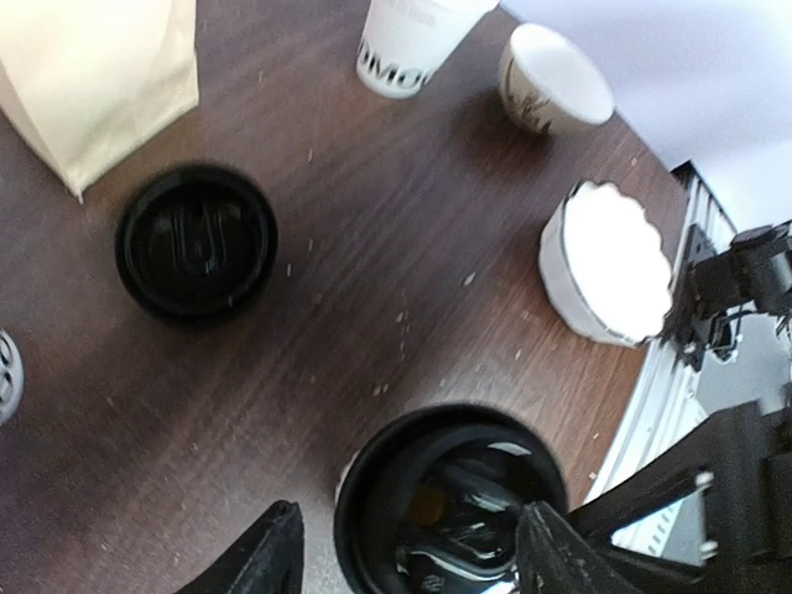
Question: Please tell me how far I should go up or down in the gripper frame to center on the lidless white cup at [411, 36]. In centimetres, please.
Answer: Shift 16 cm up.

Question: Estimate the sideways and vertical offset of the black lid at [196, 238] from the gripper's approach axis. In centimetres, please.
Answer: Move 12 cm left and 4 cm up.

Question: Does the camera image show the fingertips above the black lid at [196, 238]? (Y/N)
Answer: N.

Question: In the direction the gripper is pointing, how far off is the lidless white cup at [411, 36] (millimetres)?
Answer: That'd be 241 mm.

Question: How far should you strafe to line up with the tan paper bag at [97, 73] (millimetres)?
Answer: Close to 159 mm left.

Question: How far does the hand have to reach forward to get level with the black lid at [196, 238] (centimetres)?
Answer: About 14 cm, forward only.

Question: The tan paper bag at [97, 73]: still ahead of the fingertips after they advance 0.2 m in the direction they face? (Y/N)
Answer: N.

